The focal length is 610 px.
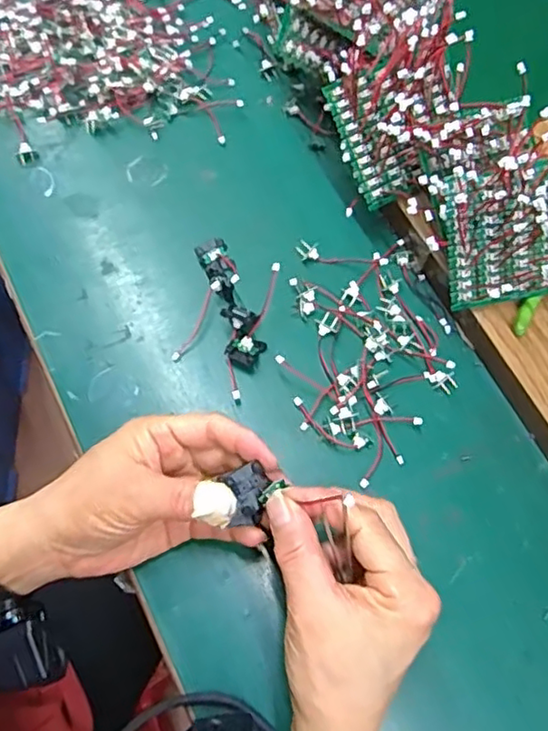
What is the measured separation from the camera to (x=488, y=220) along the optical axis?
36.1 cm

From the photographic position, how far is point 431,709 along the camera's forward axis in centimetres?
32.6

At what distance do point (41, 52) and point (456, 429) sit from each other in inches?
16.82

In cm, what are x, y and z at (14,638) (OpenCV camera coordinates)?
(-13.2, 14.0, 31.7)

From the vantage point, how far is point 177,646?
0.34 meters

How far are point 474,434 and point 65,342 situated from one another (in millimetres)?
270

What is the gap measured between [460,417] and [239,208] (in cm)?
21.6

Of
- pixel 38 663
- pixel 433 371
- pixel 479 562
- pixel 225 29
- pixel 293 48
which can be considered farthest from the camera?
pixel 225 29

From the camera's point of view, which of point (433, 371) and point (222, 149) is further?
point (222, 149)

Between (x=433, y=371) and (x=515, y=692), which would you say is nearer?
(x=515, y=692)

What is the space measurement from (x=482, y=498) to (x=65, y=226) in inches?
13.19

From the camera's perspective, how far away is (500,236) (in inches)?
14.33

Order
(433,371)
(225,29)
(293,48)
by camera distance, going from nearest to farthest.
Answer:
(433,371)
(293,48)
(225,29)

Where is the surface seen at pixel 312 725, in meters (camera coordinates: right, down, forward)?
(0.017, 0.154, 0.257)

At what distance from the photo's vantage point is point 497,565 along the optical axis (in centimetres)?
34.8

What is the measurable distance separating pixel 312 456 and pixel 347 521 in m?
0.10

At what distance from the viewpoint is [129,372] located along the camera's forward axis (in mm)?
397

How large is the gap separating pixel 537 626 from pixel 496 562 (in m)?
0.04

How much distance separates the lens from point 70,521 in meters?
0.31

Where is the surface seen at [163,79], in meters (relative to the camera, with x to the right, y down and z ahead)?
(-0.086, -0.223, 0.487)

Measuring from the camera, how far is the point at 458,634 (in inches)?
13.39

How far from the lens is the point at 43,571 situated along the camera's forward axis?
0.33 metres

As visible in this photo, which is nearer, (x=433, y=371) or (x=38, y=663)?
(x=38, y=663)
